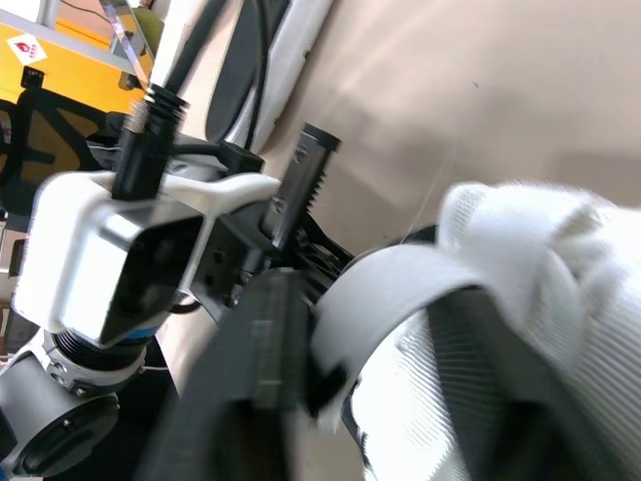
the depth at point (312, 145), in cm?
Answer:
14.1 cm, roughly.
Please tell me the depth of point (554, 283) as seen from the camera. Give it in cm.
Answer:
I'd estimate 8.5 cm.
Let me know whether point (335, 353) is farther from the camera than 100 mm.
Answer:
nope
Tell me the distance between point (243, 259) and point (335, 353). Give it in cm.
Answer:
~8.7 cm
